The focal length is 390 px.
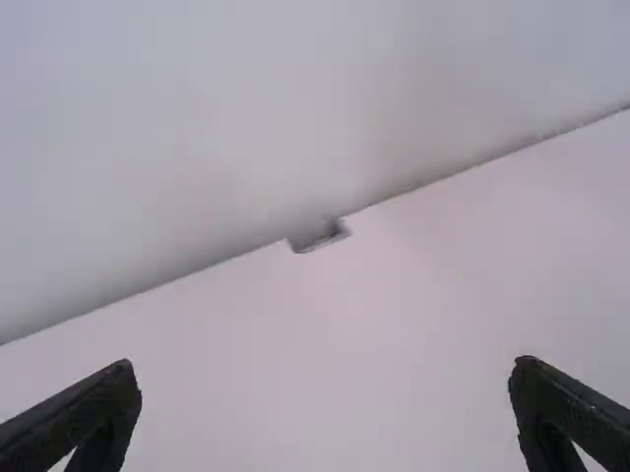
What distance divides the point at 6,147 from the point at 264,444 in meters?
0.285

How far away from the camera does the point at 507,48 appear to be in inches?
16.91

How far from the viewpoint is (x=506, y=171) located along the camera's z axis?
489 mm

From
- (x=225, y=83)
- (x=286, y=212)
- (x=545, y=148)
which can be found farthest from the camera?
(x=545, y=148)

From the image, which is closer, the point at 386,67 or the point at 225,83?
the point at 225,83

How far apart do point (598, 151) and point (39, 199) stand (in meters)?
0.637

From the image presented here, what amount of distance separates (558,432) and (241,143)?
1.089 ft

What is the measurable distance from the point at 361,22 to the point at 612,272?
13.03 inches

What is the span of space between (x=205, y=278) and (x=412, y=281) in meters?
0.207

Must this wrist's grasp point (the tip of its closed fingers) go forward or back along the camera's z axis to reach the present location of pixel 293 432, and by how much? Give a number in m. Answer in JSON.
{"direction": "forward", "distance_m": 0.180}

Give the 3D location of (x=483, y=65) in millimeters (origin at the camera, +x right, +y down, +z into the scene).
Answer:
(180, -196, 428)

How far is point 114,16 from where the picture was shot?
0.260m

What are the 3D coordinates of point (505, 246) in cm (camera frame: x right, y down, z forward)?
(18.8, 0.7, 39.6)

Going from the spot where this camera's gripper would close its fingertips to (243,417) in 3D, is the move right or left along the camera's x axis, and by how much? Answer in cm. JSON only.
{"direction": "left", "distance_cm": 6.0}

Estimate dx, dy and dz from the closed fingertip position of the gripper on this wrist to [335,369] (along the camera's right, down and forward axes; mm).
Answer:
(9, 70, 214)

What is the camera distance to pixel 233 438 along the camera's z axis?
0.275m

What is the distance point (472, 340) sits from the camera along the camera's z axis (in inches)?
12.59

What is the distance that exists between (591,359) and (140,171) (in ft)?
1.324

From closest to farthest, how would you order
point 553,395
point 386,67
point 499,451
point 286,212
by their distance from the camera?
point 553,395 → point 499,451 → point 386,67 → point 286,212

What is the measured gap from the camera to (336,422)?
27.9cm

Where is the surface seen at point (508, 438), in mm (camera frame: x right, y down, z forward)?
(128, 138, 264)

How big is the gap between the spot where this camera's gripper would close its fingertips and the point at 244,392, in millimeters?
229

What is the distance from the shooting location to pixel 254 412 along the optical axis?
0.287 m

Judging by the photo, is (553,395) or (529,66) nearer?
(553,395)

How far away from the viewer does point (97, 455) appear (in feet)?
0.264

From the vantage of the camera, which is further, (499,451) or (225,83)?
(225,83)

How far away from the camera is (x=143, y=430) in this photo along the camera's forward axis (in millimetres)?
282
